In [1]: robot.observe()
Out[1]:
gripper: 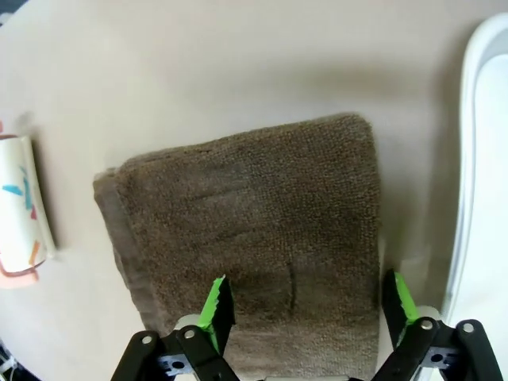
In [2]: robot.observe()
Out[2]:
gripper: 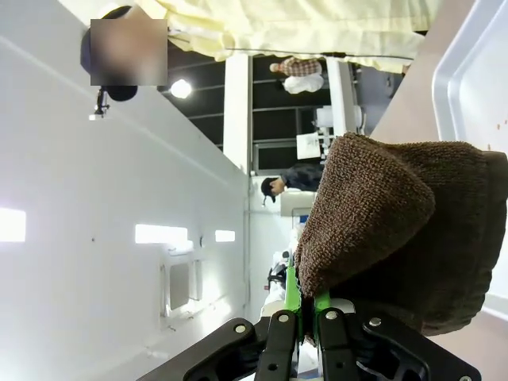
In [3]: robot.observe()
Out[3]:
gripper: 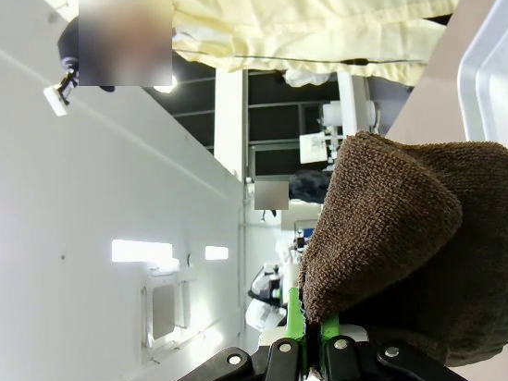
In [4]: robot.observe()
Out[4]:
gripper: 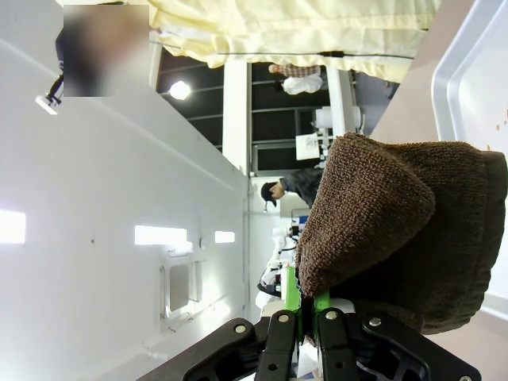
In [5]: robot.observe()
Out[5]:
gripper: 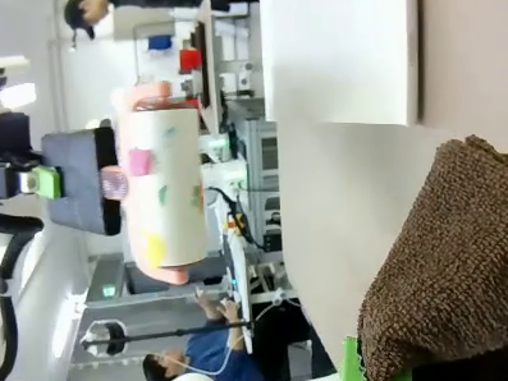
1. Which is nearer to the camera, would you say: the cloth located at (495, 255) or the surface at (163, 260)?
the cloth located at (495, 255)
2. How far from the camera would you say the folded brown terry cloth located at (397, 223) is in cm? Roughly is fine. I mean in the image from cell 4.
10 centimeters
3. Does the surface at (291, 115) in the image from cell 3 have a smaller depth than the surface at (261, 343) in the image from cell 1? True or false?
false
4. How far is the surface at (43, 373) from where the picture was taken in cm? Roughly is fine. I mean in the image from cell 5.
361 centimeters
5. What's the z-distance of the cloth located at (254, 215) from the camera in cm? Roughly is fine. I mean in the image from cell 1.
14 centimeters
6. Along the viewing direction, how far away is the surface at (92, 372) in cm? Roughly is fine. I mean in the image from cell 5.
421 centimeters
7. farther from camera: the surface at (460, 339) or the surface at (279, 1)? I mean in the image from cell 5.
the surface at (279, 1)
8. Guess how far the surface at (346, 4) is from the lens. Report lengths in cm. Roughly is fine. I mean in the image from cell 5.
30 centimeters
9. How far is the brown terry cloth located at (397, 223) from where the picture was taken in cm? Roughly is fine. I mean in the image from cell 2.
10 centimeters
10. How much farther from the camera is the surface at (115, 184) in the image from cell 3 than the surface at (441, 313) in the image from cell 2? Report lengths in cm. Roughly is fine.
239 centimeters
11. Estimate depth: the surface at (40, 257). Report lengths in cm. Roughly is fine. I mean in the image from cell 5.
413 centimeters
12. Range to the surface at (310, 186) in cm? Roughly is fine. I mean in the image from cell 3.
258 centimeters
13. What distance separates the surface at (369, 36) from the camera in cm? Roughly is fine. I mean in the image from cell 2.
53 centimeters
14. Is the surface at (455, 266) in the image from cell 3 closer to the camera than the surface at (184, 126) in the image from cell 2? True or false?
true
